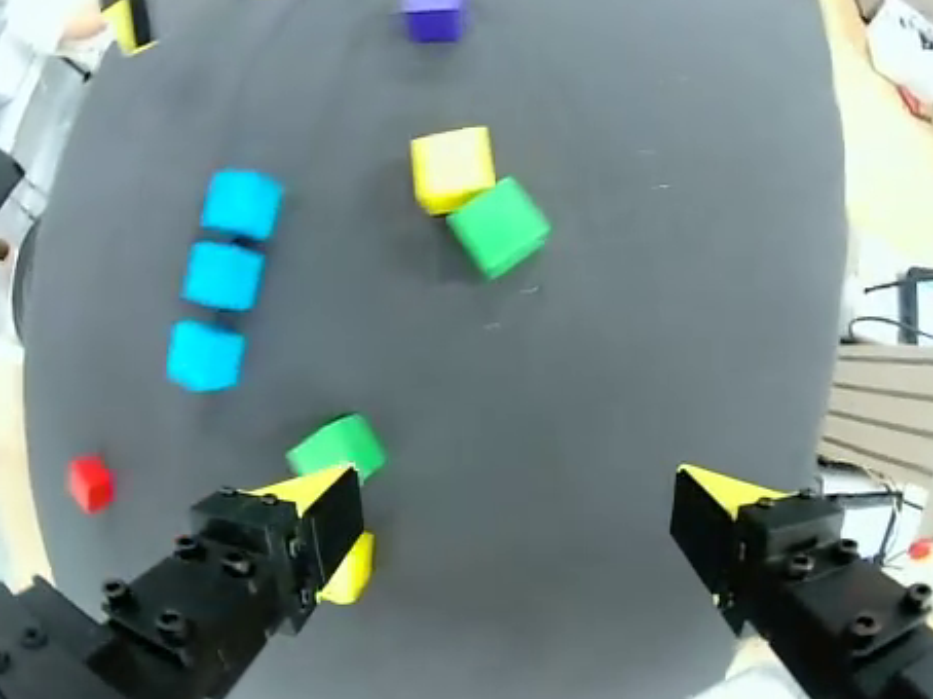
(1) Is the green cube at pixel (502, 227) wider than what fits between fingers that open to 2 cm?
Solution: Yes
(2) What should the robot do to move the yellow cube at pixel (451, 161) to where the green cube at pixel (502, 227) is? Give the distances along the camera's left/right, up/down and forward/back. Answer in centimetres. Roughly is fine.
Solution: 2 right / 3 down / 0 back
